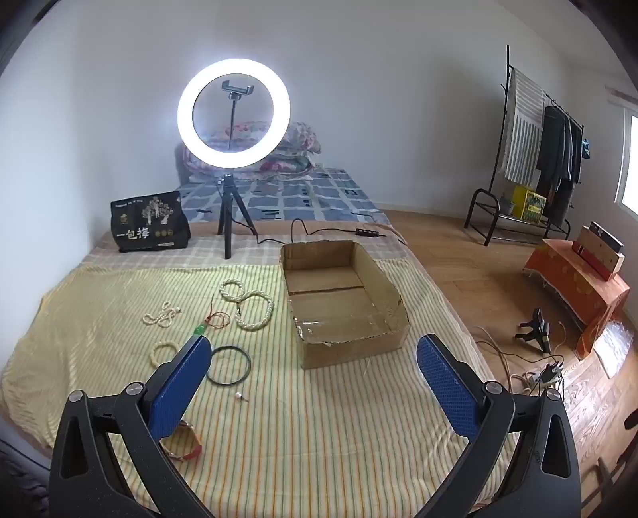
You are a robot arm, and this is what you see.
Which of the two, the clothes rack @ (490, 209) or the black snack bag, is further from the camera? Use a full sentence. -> In this photo, of the clothes rack @ (490, 209) and the black snack bag, the more distant one is the clothes rack.
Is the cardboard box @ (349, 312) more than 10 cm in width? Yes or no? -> Yes.
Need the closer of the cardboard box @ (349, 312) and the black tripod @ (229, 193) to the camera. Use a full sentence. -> Comparing the cardboard box @ (349, 312) with the black tripod @ (229, 193), the nearer to the camera is the cardboard box.
